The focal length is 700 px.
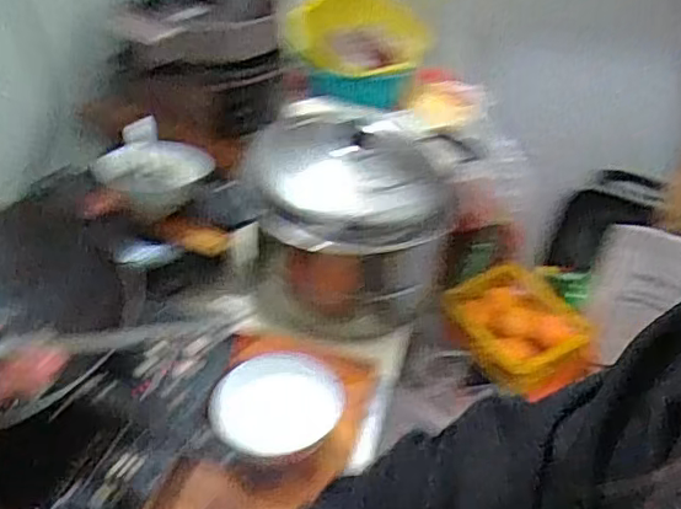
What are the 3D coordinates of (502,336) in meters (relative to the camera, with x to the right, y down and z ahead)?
(0.375, 0.190, 1.620)

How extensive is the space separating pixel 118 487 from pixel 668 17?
1.364 metres

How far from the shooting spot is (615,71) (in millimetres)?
1446

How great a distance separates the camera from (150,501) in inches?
25.27

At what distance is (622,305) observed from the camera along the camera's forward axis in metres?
1.475

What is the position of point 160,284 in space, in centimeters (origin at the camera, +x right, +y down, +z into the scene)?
(-24.6, 4.1, 94.6)

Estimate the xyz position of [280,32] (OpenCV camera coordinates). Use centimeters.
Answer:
(-9.7, -36.2, 114.4)

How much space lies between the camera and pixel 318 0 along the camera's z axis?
1519mm

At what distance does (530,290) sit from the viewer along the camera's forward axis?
5.938ft

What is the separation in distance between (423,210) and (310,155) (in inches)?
6.42

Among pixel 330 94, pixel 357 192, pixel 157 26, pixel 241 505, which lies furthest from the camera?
pixel 330 94

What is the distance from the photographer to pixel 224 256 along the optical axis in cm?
93.5

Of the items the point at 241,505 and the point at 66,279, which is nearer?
the point at 241,505

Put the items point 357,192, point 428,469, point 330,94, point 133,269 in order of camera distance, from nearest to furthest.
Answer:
point 428,469 < point 357,192 < point 133,269 < point 330,94

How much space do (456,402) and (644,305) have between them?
0.443 metres

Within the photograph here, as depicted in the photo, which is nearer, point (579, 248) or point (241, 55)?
point (241, 55)

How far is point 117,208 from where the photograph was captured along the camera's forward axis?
3.009 ft

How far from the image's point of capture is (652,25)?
1426 millimetres

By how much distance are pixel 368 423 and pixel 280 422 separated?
117 mm

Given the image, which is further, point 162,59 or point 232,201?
point 162,59

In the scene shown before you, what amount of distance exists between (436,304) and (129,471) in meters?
1.119

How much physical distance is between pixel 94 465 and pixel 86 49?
63.7cm

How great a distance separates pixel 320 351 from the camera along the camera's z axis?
85.9 centimetres
